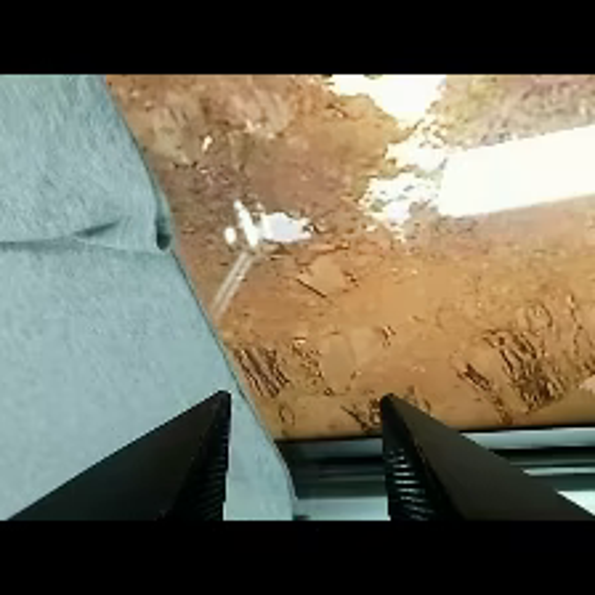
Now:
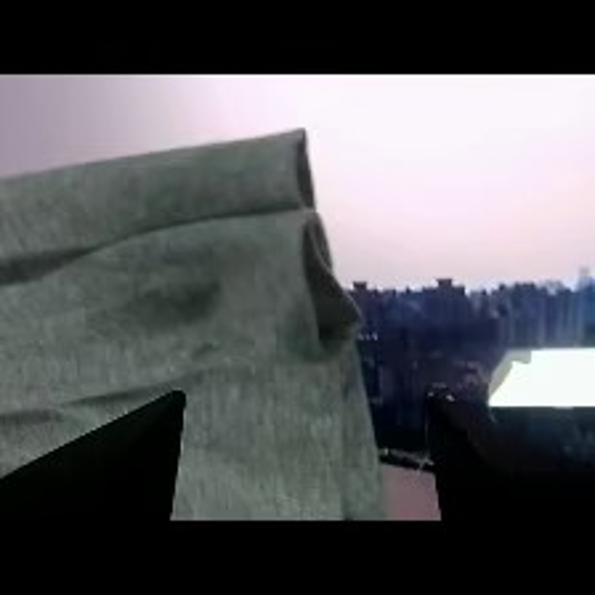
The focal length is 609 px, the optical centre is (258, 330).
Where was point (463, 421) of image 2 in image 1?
on the gripper
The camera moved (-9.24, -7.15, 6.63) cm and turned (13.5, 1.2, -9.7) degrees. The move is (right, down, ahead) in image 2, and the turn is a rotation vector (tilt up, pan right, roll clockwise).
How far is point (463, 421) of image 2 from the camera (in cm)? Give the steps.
Same point in image 1: it moves with the camera, so can't triangulate
Depth ≈ 15.3 cm
